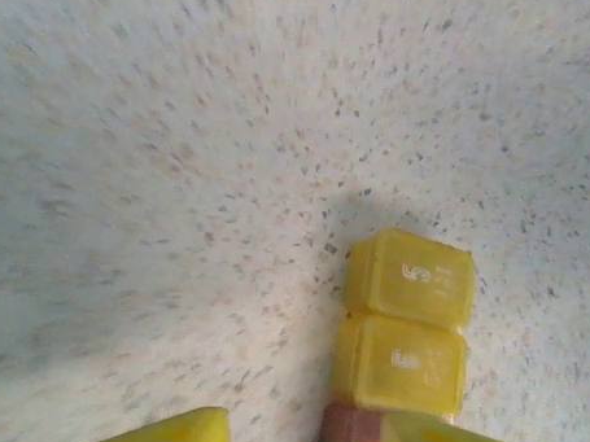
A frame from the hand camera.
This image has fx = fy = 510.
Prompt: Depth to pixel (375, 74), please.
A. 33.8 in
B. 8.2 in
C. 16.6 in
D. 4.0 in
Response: B. 8.2 in

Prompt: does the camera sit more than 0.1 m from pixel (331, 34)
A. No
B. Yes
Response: B. Yes

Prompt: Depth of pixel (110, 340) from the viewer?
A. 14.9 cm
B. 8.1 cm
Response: A. 14.9 cm

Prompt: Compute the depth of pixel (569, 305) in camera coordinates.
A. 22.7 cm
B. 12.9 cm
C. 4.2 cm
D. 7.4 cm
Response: A. 22.7 cm

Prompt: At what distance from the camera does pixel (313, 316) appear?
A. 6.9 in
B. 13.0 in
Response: A. 6.9 in

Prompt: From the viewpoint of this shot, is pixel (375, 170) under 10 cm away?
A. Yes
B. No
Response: B. No

